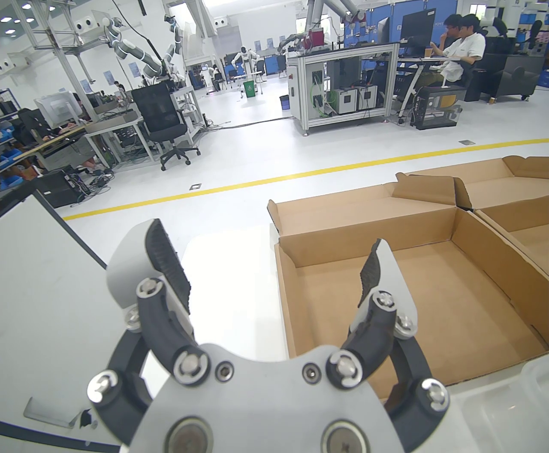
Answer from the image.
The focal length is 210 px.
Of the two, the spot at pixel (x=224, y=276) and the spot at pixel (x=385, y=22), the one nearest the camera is the spot at pixel (x=224, y=276).
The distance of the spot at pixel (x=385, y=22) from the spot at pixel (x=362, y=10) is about 0.4 meters.
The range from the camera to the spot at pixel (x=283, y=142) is 2.9 meters.
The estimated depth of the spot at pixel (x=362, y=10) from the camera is 2.4 meters.
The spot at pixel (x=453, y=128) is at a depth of 2.4 meters.
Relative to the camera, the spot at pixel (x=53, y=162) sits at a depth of 2.7 meters.
